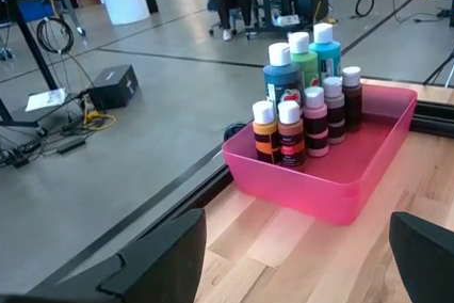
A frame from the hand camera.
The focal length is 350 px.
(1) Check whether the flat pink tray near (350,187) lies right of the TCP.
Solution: Yes.
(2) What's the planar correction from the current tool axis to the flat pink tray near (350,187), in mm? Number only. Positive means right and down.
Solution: (73, 87)
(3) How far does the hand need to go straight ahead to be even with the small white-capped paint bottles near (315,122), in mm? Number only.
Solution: 376
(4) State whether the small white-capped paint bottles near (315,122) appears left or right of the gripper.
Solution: right
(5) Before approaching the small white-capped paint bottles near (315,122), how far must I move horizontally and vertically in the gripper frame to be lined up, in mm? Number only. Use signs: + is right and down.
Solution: (56, 54)
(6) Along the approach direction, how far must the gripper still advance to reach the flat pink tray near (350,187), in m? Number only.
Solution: 0.227
